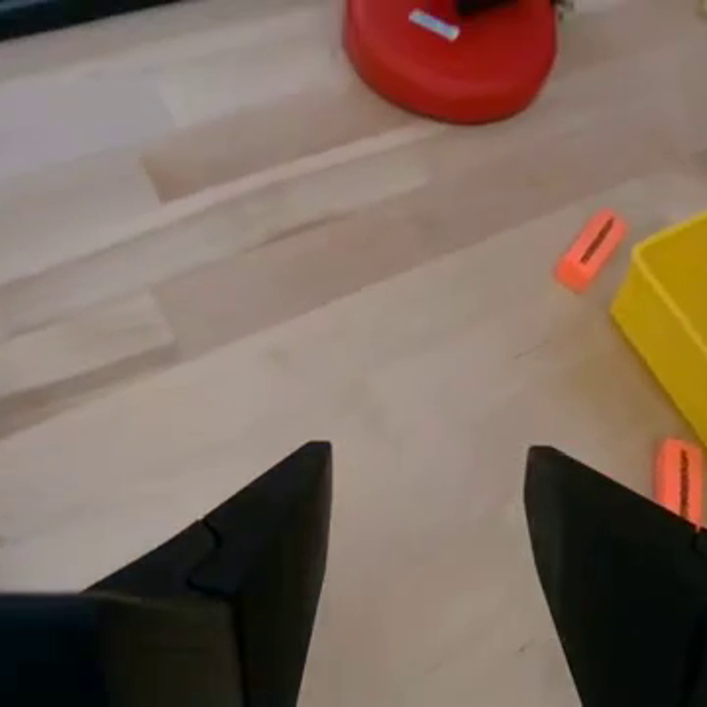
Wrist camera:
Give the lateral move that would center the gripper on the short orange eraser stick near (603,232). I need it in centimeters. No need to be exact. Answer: Right 14 cm
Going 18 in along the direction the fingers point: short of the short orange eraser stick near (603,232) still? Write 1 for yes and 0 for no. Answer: 0
